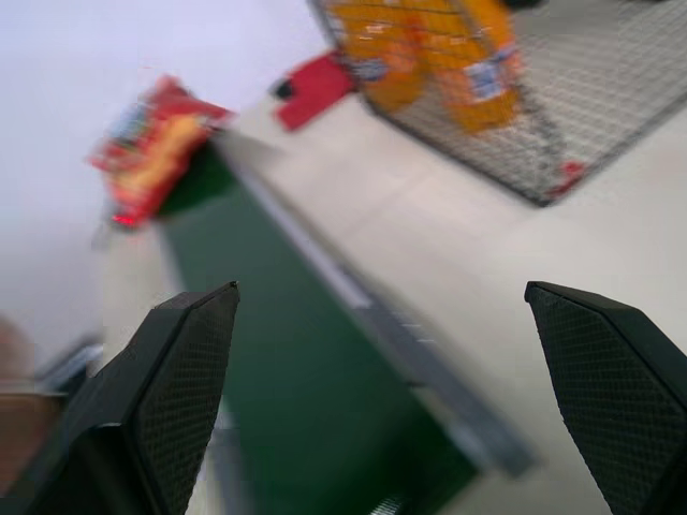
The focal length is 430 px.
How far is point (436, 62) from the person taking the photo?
12.38 inches

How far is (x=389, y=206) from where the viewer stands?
1.153 feet

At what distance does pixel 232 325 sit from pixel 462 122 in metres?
0.298

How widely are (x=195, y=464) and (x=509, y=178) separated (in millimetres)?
287

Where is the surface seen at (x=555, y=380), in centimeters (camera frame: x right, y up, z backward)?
(4.6, -2.6, -9.2)

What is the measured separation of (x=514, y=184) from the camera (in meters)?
0.298

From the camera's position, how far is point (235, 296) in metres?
0.105

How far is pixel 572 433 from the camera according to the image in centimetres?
8.4

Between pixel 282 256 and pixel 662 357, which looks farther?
pixel 282 256

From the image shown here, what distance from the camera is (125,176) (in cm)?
43.8

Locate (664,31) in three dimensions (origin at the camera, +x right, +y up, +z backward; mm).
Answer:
(245, 174, -322)

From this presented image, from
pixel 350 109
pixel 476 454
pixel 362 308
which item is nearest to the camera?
pixel 476 454

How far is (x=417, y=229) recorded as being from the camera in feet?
1.051

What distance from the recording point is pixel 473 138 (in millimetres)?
349

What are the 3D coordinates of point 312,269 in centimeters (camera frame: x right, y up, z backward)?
(-1.7, -0.6, -23.8)

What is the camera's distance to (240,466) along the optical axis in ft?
0.574

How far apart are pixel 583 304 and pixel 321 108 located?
47.6cm

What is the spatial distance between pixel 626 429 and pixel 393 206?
290 mm

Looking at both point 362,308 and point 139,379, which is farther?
point 362,308

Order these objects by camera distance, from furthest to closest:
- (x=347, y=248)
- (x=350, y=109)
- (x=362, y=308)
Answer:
(x=350, y=109), (x=347, y=248), (x=362, y=308)

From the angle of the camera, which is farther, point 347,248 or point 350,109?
point 350,109

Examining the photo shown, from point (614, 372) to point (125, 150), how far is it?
1.614ft
